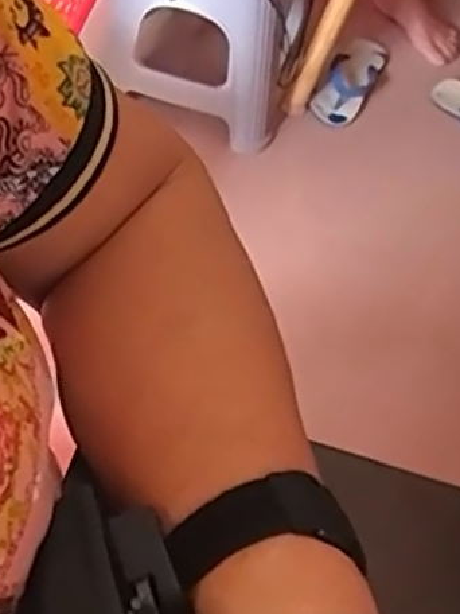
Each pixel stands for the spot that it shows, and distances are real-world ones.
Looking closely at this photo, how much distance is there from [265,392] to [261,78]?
118.7 cm

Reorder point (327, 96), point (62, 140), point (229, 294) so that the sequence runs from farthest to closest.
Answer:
point (327, 96) > point (229, 294) > point (62, 140)

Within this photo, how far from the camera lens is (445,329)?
1395 mm

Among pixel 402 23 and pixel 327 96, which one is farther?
pixel 402 23

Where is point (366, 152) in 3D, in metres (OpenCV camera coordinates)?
(0.239, -0.272, 1.573)

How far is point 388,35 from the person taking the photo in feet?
5.699

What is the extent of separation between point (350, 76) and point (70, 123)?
142.0cm

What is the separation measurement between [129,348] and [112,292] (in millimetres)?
23

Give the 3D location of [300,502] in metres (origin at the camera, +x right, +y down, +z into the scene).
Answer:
(0.021, 0.058, 0.268)

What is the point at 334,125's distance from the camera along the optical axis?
1578 millimetres

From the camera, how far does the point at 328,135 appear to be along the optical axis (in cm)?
157.7

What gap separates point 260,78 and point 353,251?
32.5 centimetres

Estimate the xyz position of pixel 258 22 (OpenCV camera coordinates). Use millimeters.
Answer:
(44, -431, 1337)

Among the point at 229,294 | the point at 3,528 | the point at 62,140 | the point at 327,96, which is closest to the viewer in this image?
the point at 3,528

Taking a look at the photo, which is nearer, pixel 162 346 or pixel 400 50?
pixel 162 346

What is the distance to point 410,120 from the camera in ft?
5.416

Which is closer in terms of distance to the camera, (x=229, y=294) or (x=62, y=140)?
(x=62, y=140)

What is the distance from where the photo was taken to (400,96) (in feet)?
5.481

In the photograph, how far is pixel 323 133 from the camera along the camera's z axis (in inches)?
62.19

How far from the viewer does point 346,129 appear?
5.212 ft

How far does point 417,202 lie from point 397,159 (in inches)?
3.56

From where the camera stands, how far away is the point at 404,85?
66.50 inches
